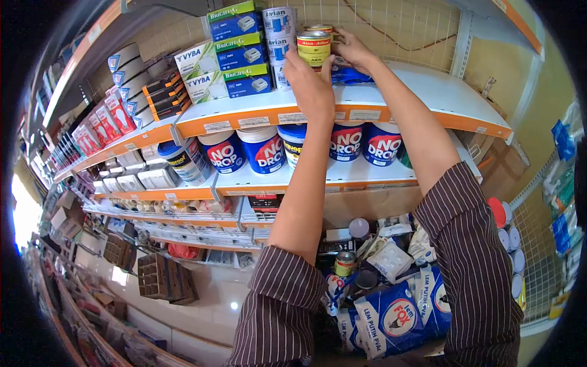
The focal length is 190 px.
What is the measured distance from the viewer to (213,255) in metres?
1.27

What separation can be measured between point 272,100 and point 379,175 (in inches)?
12.89

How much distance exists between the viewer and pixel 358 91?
0.31 m

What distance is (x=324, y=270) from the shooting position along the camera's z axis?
1.827 feet

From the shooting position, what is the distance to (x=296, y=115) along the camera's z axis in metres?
0.32

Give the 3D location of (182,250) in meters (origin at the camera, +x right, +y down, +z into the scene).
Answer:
(-0.855, 0.466, 1.095)

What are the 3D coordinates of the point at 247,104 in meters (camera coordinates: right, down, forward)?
(-0.107, -0.156, 0.333)

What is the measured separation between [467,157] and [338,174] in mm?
544

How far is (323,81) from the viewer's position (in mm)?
253

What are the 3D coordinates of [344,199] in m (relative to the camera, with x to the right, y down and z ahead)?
(0.105, 0.036, 0.461)

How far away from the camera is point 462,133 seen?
55.9 centimetres

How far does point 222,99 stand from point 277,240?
322mm

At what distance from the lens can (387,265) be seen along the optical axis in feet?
1.46

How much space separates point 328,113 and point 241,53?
0.666 feet

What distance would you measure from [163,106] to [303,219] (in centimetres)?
40.2

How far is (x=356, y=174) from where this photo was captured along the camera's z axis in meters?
0.49

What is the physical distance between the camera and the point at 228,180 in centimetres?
50.4

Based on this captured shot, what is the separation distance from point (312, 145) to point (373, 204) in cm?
33.1
